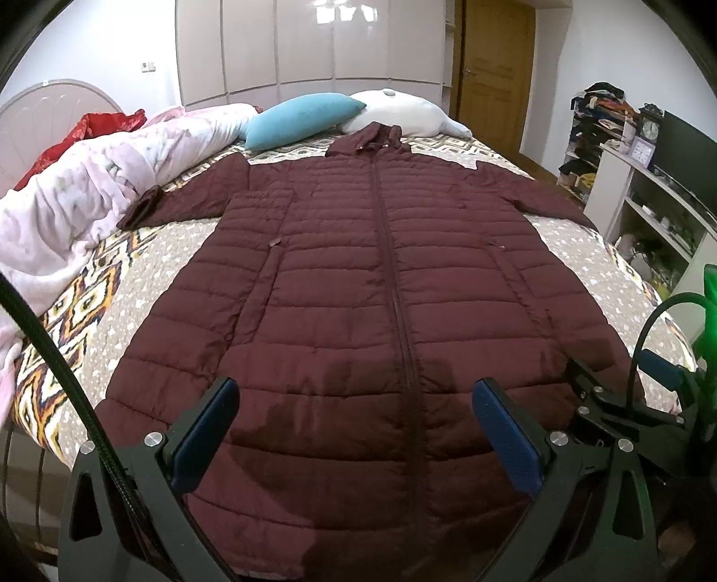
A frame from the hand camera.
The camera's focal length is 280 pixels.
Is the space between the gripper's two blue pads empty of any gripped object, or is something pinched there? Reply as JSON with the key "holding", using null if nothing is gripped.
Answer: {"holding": null}
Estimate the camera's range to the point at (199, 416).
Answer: 3.0 in
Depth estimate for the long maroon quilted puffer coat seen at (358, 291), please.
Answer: 10.6 in
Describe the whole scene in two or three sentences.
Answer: A dark maroon quilted coat is spread out flat on a bed, with its sleeves stretched to the sides. Pillows and a bunched-up pale blanket lie around it, and a cluttered shelf unit with a dark screen stands on the right. Two black gripper arms with blue pads reach in from the bottom of the view.
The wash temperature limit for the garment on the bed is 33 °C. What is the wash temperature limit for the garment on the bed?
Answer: 33 °C
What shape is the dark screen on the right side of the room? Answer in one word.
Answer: Rectangular
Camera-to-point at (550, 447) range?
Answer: 2.3 in
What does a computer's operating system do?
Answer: It manages the computer's hardware and lets other programs run on it.
